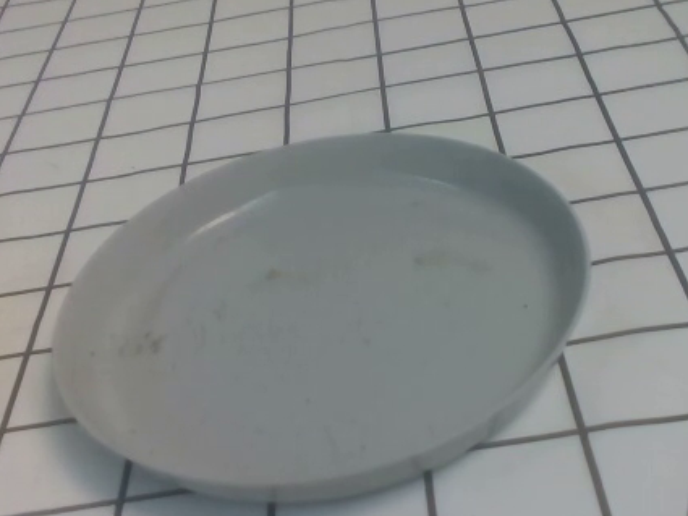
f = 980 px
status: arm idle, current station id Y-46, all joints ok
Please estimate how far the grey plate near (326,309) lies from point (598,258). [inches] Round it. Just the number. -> 4
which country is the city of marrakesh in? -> marrakesh is in morocco.
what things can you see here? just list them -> a grey plate, a white grid-patterned surface
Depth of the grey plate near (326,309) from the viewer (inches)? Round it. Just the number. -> 14
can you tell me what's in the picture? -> an empty, slightly smudged grey plate with a raised rim sits on a white surface with a dark grid pattern.
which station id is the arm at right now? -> station Y-46
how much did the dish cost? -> i can't tell what it cost from a photo.
